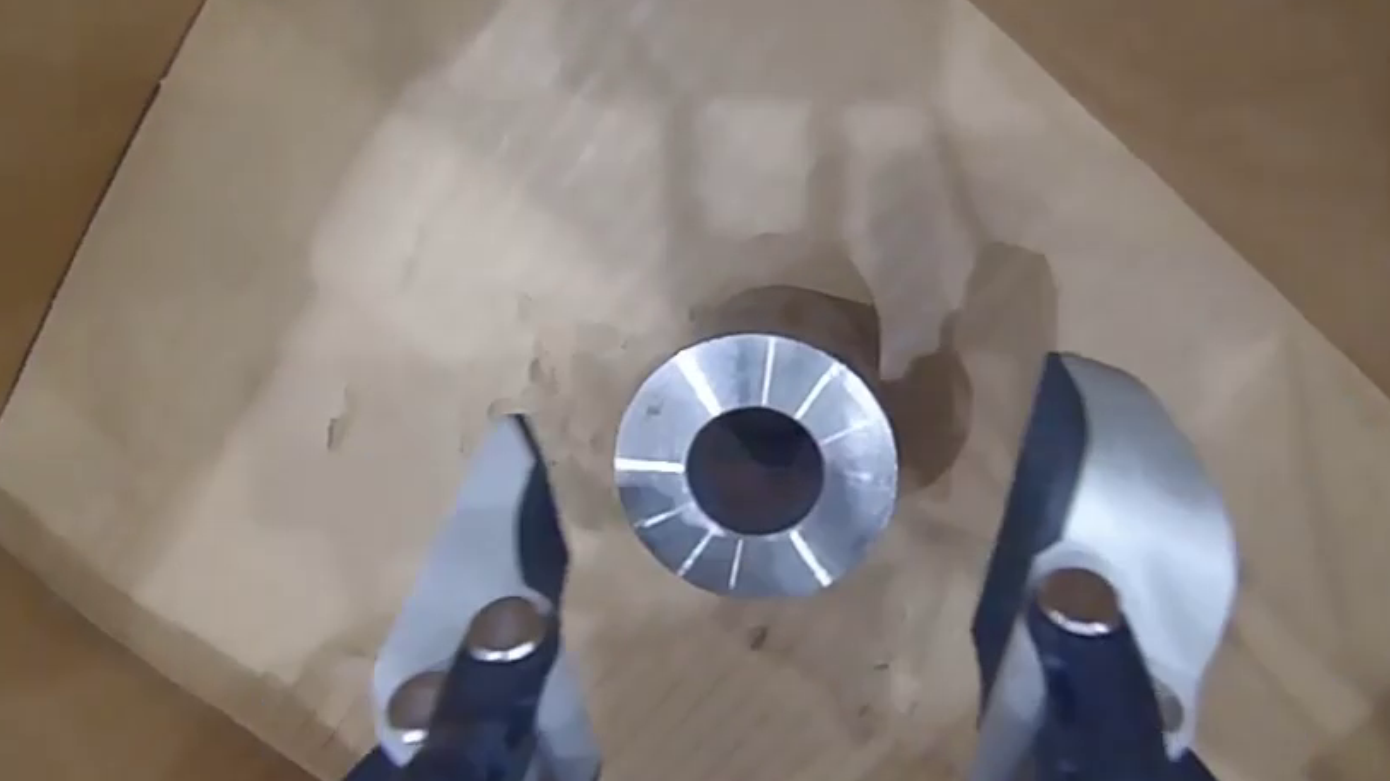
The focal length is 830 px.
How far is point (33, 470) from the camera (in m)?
0.171
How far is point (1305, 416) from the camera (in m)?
0.156
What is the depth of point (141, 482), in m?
0.170
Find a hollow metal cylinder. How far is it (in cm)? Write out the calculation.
Pixel: (751, 462)
Edge pixels: (618, 487), (892, 426)
Size in the image = √((892 - 618)² + (487 - 426)²) = 281 px
Actual size ≈ 3.8 cm
Depth = focal length · actual size / size in the image = 830 · 3.8 / 281 = 11.2 cm
